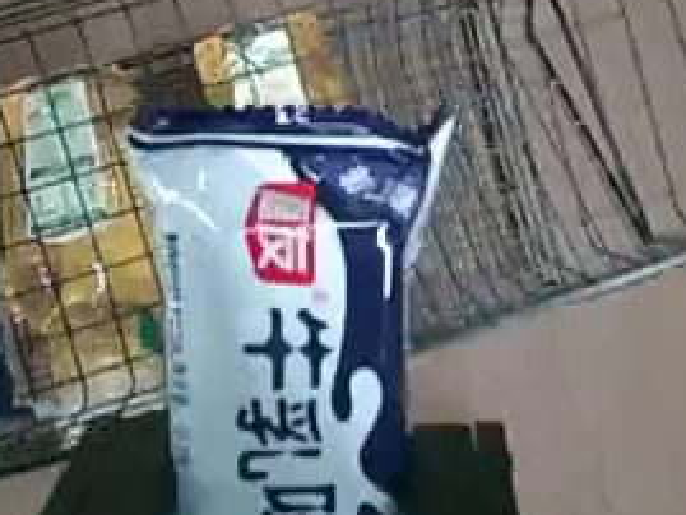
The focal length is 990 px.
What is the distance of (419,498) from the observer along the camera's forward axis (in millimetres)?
122

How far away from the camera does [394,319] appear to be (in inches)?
4.86

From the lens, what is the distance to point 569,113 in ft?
2.026

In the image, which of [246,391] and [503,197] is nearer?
[246,391]

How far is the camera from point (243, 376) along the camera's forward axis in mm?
124

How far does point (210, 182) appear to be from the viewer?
119mm

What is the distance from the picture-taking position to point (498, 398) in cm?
64.1

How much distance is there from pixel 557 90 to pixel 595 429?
0.221m

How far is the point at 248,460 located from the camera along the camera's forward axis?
0.127 metres

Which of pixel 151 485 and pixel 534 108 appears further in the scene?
pixel 534 108

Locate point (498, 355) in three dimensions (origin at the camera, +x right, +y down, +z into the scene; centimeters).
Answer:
(9.9, 6.2, 63.7)

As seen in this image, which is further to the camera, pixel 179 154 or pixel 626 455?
pixel 626 455

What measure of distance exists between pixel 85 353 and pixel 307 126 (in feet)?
0.864

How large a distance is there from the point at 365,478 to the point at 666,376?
56.3 centimetres

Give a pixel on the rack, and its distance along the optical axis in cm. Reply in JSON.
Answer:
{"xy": [677, 44], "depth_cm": 61.8}

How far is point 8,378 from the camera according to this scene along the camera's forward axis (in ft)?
0.798

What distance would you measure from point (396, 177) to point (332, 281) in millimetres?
15

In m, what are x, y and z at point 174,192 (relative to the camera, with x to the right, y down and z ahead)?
(-0.020, -0.008, 0.120)
